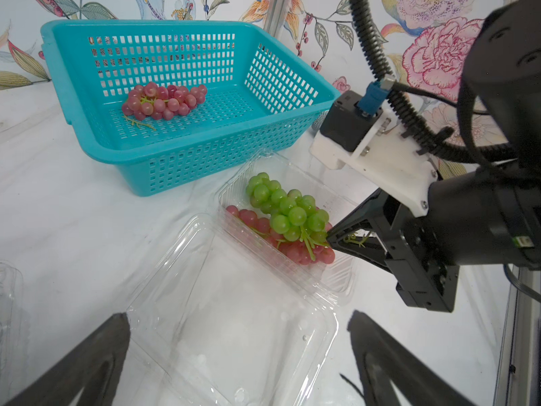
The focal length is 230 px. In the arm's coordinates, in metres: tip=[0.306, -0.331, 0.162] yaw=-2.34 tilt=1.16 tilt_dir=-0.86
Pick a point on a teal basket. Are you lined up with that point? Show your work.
Teal basket: pixel (200, 165)
Spot straight below the gripper: (205, 364)
Offset right in the image ≈ -0.030 m
Offset up in the image ≈ 0.192 m
Image right, in the arm's axes = (cos(yaw), sin(yaw)) = (cos(-2.34), sin(-2.34)) = (-0.696, -0.718)
Image up, in the arm's axes = (-sin(yaw), cos(yaw)) = (0.718, -0.696)
Move = offset right * image right + offset up * image up = -0.030 * (-0.696, -0.718) + 0.192 * (0.718, -0.696) = (0.159, -0.112) m
New position = tip + move = (0.306, -0.331) + (0.159, -0.112) = (0.465, -0.443) m
Distance to move = sqrt(0.159^2 + (-0.112)^2) = 0.194 m
Lined up (within 0.02 m)? 0.194 >= 0.02, so no
